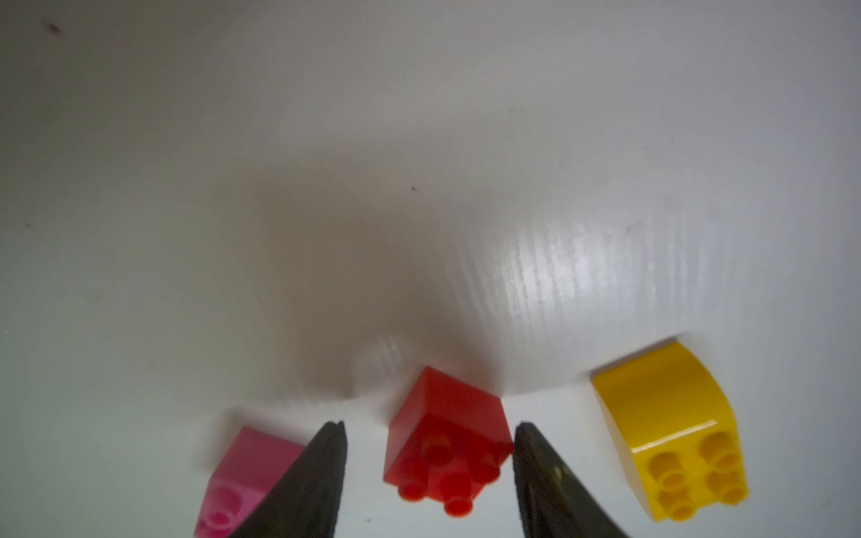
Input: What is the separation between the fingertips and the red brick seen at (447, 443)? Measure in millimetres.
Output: 14 millimetres
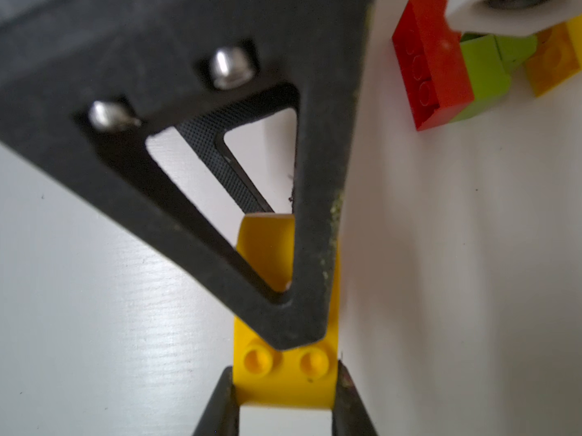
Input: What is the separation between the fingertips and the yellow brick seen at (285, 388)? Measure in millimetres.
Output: 14 millimetres
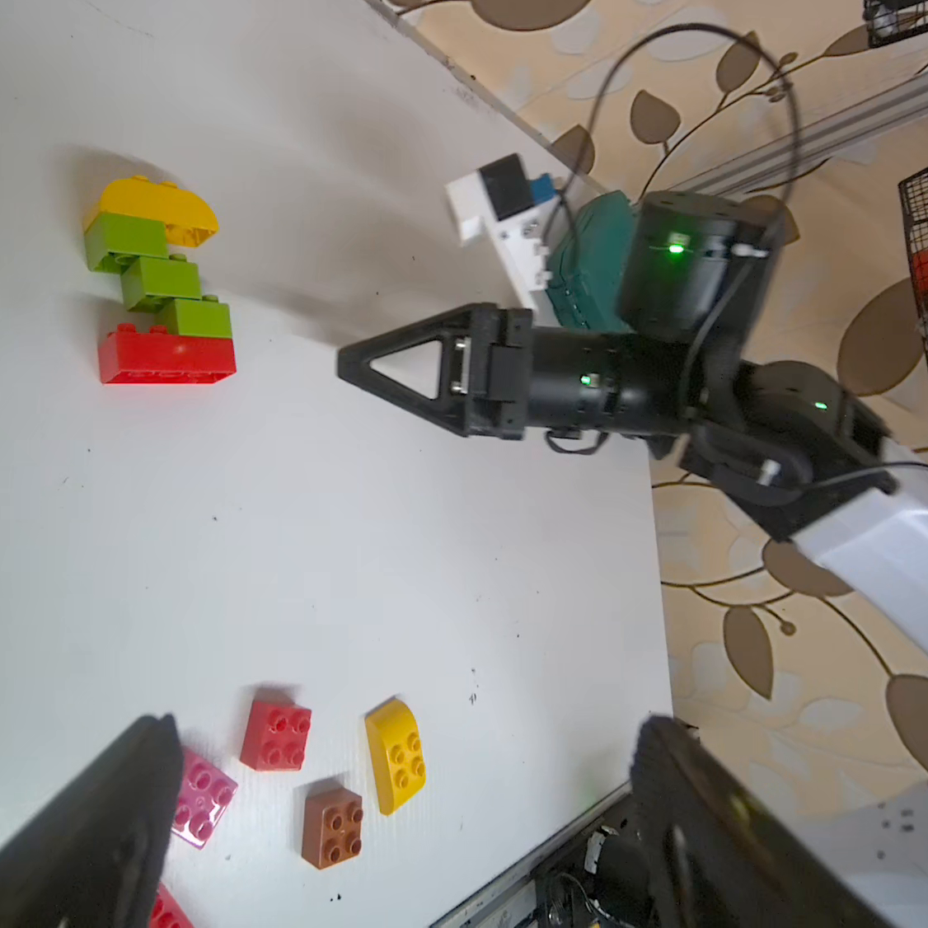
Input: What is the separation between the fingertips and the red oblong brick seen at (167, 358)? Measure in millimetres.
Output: 254 millimetres
